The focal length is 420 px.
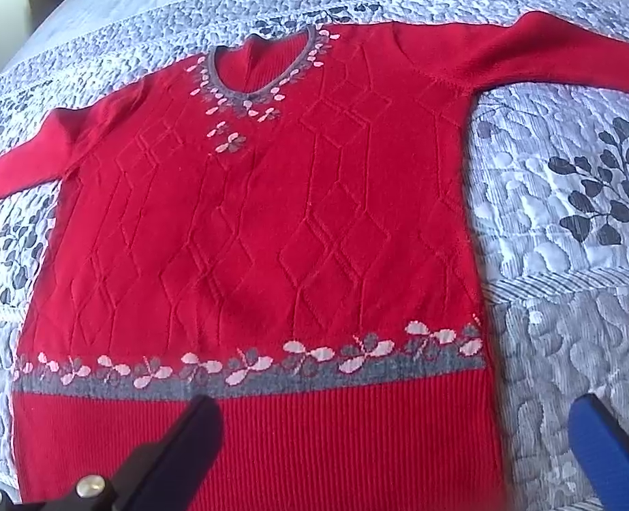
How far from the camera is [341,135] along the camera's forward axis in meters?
0.38

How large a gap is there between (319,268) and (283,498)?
158 millimetres

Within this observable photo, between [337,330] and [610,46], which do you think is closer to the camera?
[337,330]

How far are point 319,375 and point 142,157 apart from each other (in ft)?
1.04

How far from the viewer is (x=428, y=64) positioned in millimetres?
410

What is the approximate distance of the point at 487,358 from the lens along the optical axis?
0.23 m

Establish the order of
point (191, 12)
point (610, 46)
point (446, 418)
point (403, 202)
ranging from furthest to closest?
point (191, 12) → point (610, 46) → point (403, 202) → point (446, 418)

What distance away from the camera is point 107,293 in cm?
33.1

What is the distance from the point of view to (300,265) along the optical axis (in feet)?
1.00

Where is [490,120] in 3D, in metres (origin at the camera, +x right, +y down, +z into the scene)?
(0.155, -0.126, 0.344)

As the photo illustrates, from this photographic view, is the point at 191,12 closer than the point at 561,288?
No

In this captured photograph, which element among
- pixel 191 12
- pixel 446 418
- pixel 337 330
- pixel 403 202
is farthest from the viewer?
pixel 191 12

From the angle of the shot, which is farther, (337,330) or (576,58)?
(576,58)

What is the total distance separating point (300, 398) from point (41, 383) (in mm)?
239

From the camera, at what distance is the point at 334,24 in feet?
1.66

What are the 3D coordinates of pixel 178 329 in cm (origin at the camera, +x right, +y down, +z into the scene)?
(-10.4, 5.3, 30.0)

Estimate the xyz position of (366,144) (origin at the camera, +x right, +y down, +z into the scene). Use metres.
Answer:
(0.043, -0.098, 0.359)

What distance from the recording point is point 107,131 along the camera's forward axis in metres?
0.48

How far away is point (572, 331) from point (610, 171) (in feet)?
0.53

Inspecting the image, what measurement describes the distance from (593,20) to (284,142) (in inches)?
17.65

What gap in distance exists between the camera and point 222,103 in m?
0.46

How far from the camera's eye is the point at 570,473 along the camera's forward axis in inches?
7.62

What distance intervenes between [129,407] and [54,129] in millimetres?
434
